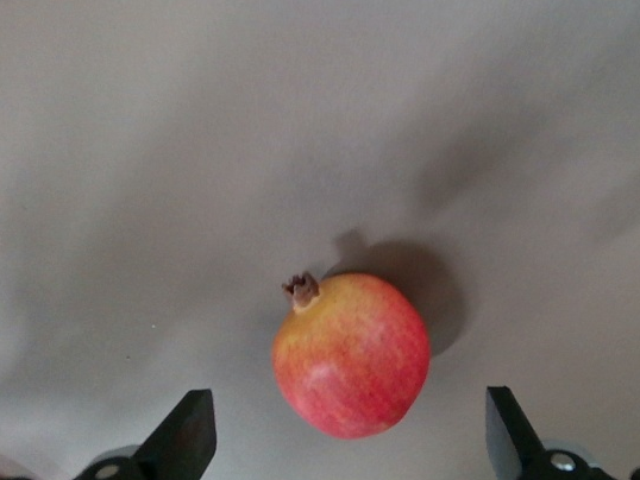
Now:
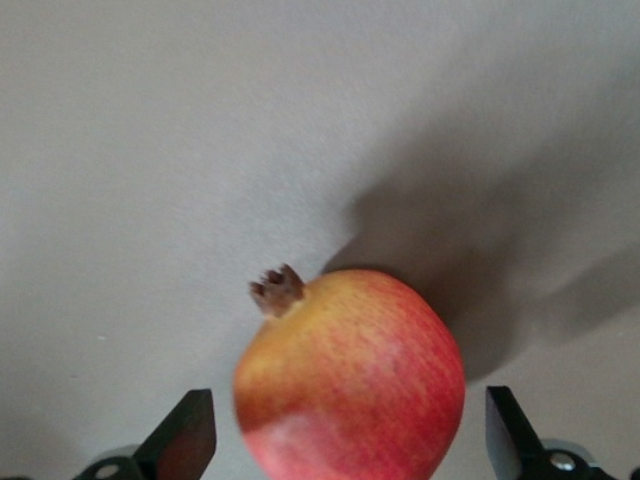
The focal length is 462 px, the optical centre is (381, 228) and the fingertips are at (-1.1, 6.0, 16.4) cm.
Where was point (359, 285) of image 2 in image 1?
[357, 285]
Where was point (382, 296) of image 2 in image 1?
[372, 292]
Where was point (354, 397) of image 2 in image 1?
[355, 357]
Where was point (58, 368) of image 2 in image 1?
[117, 351]
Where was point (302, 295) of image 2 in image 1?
[318, 292]
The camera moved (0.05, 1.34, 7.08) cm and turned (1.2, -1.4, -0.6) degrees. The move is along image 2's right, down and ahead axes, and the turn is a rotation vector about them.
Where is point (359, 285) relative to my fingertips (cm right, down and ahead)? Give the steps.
In image 1: (357, 285)
Lens distortion: small
Without the rotation = (357, 285) rotated by (-1.2, 1.4, 0.6) degrees = (368, 295)
Disparity in y = 295 - 285 = 10 px
Pixels from centre = 295 - 228 = 67 px
Depth = (focal length * move down - pixels from centre * move ahead) / disparity = (462 * 1.34 - 67 * 7.08) / 10 = (619.08 - 474.36) / 10 = 144.72 / 10 = 14.5 cm
Right of the camera = (x - centre x) * depth / focal length = (359 - 381) * 14.5 / 462 = -0.7 cm
Down from the camera = (y - centre y) * depth / focal length = (285 - 228) * 14.5 / 462 = 1.8 cm
From the fingertips = (right, down, depth) - fingertips = (-0.7, 1.8, 14.5) - (-1.1, 6.0, 16.4) = (0.4, -4.2, -1.9) cm
If I closed now, would that point be between the fingertips? no
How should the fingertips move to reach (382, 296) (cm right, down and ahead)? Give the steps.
In image 1: (372, 292)
Lens distortion: small
Without the rotation = (372, 292) rotated by (-1.2, 1.4, 0.6) degrees = (383, 302)
Disparity in y = 302 - 296 = 6 px, too small to triangulate
Depth: about 14.4 cm
Right of the camera = (x - centre x) * depth / focal length = (382 - 381) * 14.4 / 462 = 0.0 cm
Down from the camera = (y - centre y) * depth / focal length = (296 - 228) * 14.4 / 462 = 2.1 cm
From the fingertips = (right, down, depth) - fingertips = (0.0, 2.1, 14.4) - (-1.1, 6.0, 16.4) = (1.1, -3.9, -2.0) cm
If I closed now, would that point be between the fingertips? no
